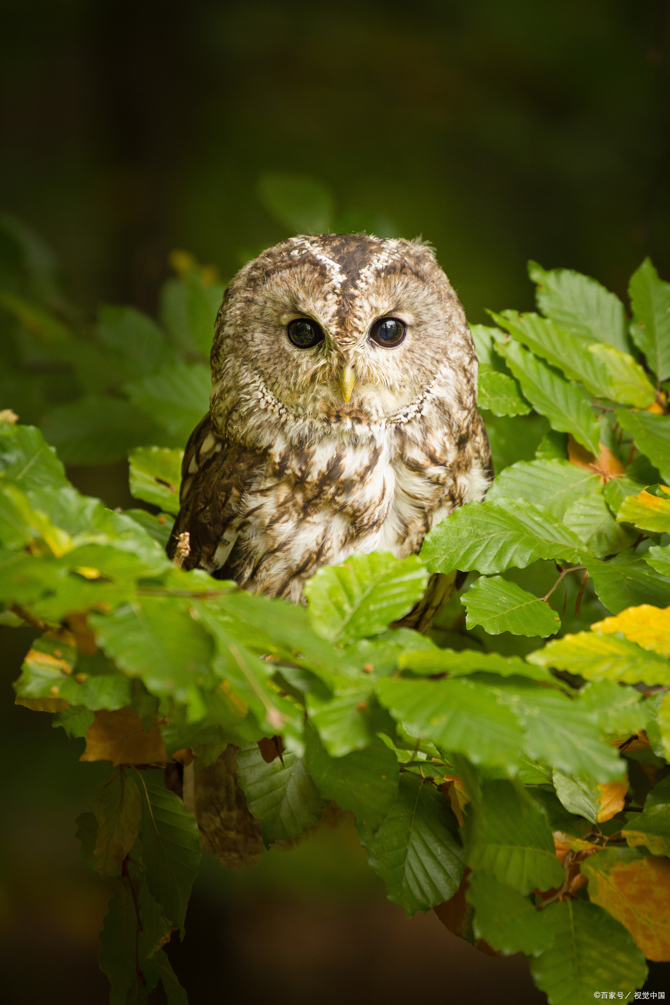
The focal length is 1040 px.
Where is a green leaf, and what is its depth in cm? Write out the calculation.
Location: (581, 359)
Opposite edges: (493, 315), (654, 399)
Span in the image = sqrt((654 - 493)^2 + (399 - 315)^2) = 182 px
Actual span ≈ 9.2 cm
Distance from the camera = focal length * actual span / span in the image = 1040 * 9.2 / 182 = 52.6 cm
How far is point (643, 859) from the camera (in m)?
0.398
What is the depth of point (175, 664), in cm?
33.2
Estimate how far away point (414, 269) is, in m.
0.506
